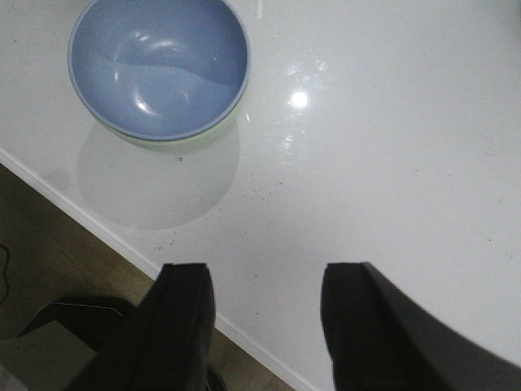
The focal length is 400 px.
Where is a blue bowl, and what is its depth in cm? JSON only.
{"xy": [159, 67], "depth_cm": 36.3}
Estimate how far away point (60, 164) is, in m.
0.351
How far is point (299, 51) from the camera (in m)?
0.402
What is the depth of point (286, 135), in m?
0.369
